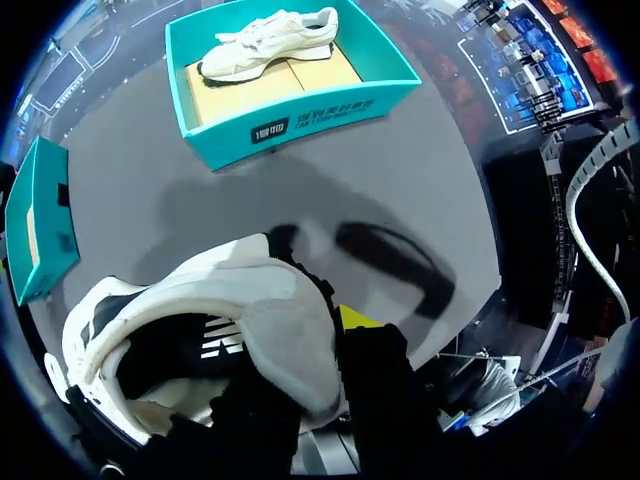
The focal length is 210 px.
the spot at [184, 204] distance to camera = 0.30 meters.
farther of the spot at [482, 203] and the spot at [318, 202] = The spot at [482, 203].
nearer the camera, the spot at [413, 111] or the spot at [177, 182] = The spot at [177, 182].
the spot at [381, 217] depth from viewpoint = 0.40 meters.
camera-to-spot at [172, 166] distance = 0.29 meters.
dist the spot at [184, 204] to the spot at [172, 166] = 0.08 meters.
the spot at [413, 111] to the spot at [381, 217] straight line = 0.29 meters.
